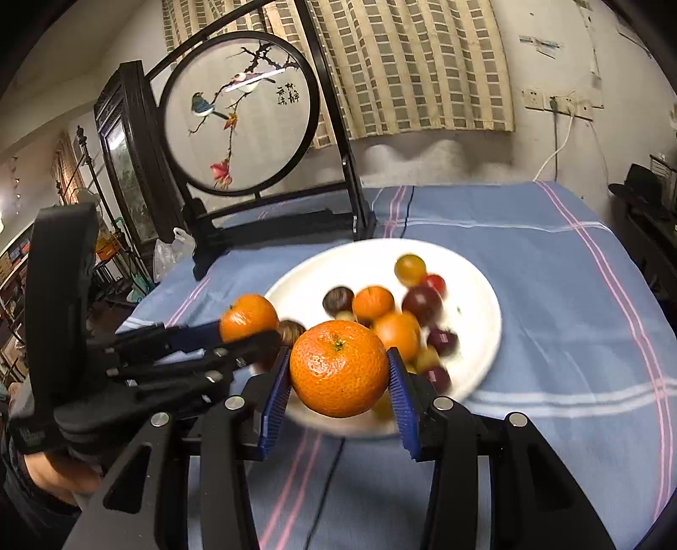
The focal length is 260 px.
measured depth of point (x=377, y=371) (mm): 102
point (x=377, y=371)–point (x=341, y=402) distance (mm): 19
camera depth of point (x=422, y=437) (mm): 64
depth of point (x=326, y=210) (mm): 409
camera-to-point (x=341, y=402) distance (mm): 97
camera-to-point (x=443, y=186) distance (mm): 521
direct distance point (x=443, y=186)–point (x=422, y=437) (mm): 570
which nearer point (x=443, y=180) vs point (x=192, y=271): point (x=192, y=271)
